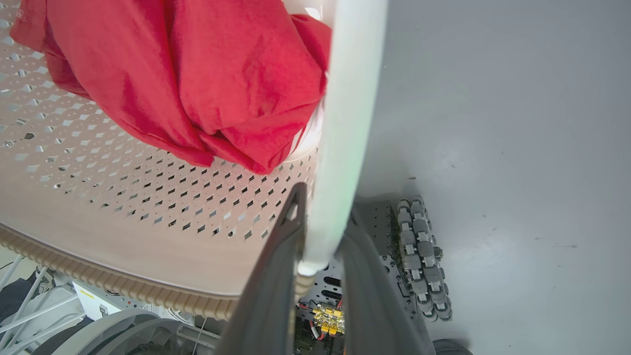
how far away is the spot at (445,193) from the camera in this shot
16.7 inches

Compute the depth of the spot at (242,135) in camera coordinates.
8.0 inches

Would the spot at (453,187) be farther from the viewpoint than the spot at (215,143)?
yes

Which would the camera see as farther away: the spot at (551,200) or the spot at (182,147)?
the spot at (551,200)

